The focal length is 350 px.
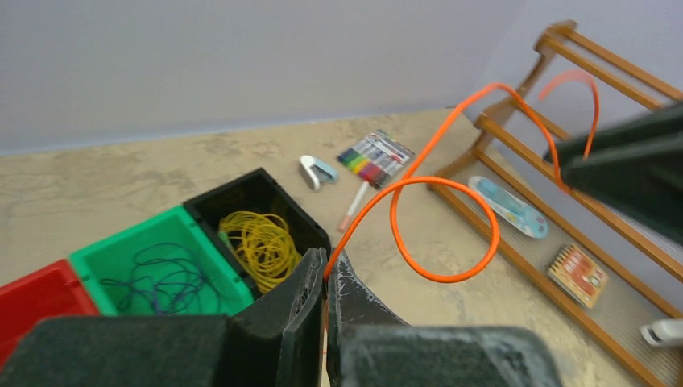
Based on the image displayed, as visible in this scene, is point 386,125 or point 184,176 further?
point 386,125

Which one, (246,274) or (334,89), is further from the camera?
(334,89)

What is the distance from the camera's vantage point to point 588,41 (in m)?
0.532

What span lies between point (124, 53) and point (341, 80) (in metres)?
0.360

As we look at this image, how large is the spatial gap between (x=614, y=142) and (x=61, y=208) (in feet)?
1.956

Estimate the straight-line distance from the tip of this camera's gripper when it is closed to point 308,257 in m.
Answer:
0.024

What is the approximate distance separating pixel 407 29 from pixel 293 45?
0.224 m

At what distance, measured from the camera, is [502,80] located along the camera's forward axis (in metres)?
0.811

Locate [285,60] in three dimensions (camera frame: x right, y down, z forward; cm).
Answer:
(-10.4, -23.2, 58.5)

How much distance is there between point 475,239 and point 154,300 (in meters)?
0.504

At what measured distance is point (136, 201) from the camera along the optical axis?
495mm

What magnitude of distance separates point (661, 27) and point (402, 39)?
0.422 m

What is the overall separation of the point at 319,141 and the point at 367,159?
0.102 meters

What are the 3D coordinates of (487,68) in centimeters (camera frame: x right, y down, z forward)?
(34.3, -31.2, 83.7)

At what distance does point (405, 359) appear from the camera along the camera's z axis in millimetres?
31

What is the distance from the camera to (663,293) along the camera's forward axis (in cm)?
60.5

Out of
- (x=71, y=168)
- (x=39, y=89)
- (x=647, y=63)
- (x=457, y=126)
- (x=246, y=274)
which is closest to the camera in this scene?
(x=246, y=274)

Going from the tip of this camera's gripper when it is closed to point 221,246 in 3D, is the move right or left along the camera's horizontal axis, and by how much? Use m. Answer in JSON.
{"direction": "left", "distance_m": 0.136}

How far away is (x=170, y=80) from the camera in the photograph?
0.527 m

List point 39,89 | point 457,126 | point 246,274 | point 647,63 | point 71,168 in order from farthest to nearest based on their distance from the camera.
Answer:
1. point 457,126
2. point 647,63
3. point 71,168
4. point 39,89
5. point 246,274

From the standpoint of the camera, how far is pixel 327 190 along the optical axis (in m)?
0.598

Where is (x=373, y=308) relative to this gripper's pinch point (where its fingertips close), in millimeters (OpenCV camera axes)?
(14, 1, -67)

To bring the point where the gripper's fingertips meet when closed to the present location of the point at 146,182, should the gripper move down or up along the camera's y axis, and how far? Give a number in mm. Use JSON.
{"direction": "up", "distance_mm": 46}

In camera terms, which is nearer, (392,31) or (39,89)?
(39,89)

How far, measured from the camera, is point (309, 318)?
0.078 meters

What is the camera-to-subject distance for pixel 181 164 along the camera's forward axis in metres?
0.558

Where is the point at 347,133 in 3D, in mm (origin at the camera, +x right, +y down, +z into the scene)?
(2, -130, 712)
